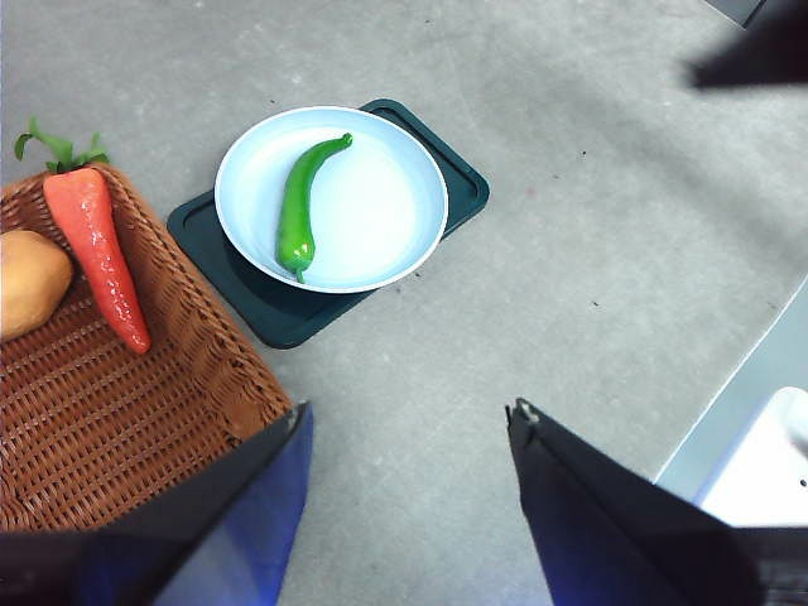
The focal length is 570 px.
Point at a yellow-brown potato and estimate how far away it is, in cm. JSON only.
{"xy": [38, 270], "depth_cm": 39.2}
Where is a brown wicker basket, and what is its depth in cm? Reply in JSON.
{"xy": [107, 423], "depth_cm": 39.6}
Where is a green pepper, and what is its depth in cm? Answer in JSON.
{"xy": [296, 239], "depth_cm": 45.6}
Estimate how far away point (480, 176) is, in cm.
56.8
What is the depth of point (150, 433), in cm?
39.7
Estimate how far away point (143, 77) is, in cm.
56.5
